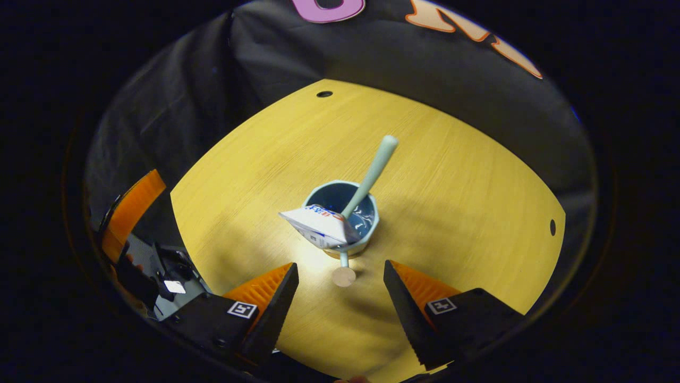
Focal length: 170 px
Is the distance from the camera to the spot at pixel <440, 220> smaller than the distance from the camera to the spot at pixel <269, 198>? Reply YES or NO. YES.
Is the distance from the camera to the spot at pixel <456, 200> smaller than the distance from the camera to the spot at pixel <437, 132>? Reply YES or NO. YES.
Is the distance from the camera to the spot at pixel <203, 169> smaller than the distance from the camera to the spot at pixel <456, 108>? Reply YES or NO. NO.
Estimate, in the real 3D scene, the distance from the spot at pixel <303, 165> to the spot at pixel <440, 220>. Give it in millimeters. No need to be exact. Tell me briefly. approx 272 mm
How far apart are the spot at pixel <456, 200> and the spot at pixel <269, 198> in real space, point to point (millimeters)? No need to be exact. Tell me briefly. Around 338 mm.
What's the spatial distance between the spot at pixel <203, 169> and the spot at pixel <456, 108> (millimeters)? No need to be exact. Tell me briefly. Best guess: 721 mm.
Quick one: depth of the spot at pixel <303, 165> (millimeters)? No need to be exact. Tell me briefly. Roughly 322 mm.
